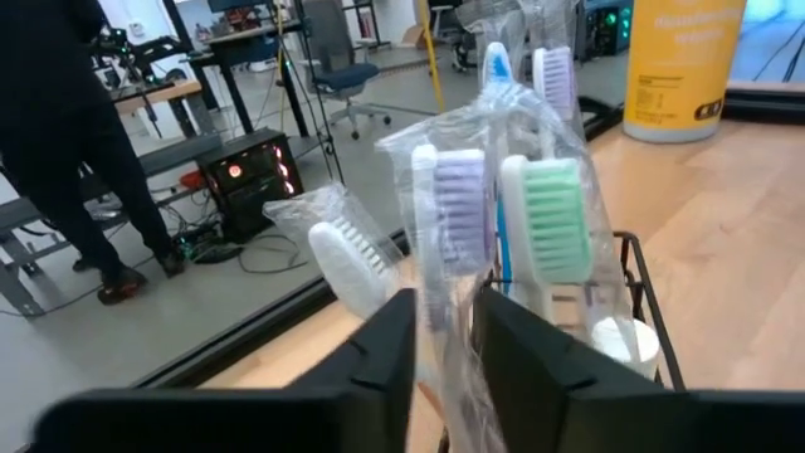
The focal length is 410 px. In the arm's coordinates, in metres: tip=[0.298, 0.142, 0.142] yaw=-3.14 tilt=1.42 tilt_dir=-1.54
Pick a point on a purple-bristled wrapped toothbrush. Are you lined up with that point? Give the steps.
Purple-bristled wrapped toothbrush: at (459, 215)
Where the gripper would land if lowered straight down: (443, 301)
Gap right in the picture ≈ 0.006 m
Gap up in the picture ≈ -0.003 m
Picture right, in the arm's axes = (cos(yaw), sin(yaw)) = (cos(-3.14), sin(-3.14)) = (-1.000, -0.002)
Picture up, in the arm's axes = (-sin(yaw), cos(yaw)) = (0.002, -1.000)
Move = gap right · picture right + gap up · picture up = 0.006 · (-1.000, -0.002) + (-0.003) · (0.002, -1.000) = (-0.006, 0.003) m
New position = tip + move = (0.298, 0.142) + (-0.006, 0.003) = (0.292, 0.145) m
Distance to move = √((-0.006)² + 0.003²) = 0.007 m
Lined up (within 0.02 m)? 0.007 < 0.02, so yes
